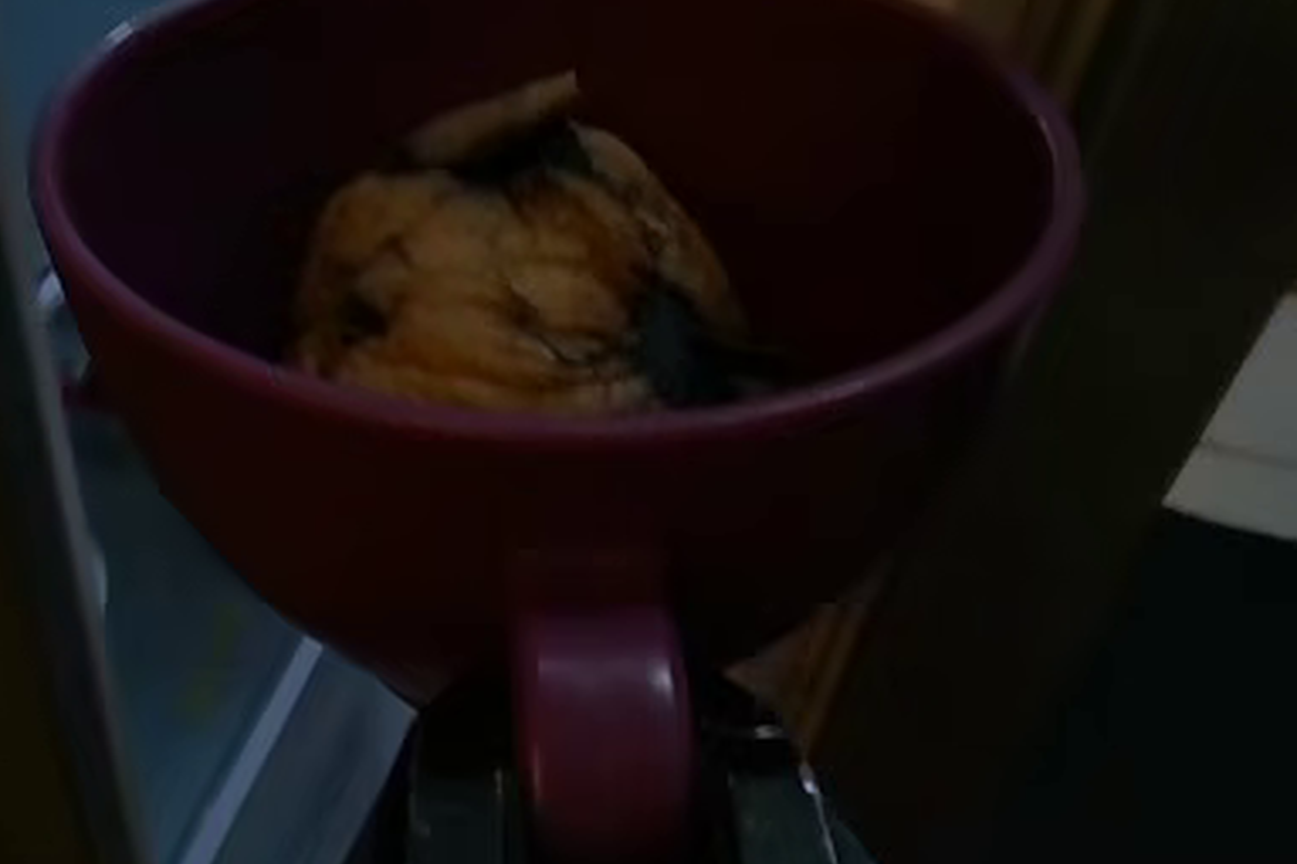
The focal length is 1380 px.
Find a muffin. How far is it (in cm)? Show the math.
Pixel: (519, 276)
Opposite edges: (309, 242), (709, 242)
Apparent size = 709 - 309 = 400 px
Actual size ≈ 4.3 cm
Distance = focal length × actual size / apparent size = 1380 × 4.3 / 400 = 14.8 cm
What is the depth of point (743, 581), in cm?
10.2
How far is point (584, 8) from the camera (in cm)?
16.4
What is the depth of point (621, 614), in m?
0.094
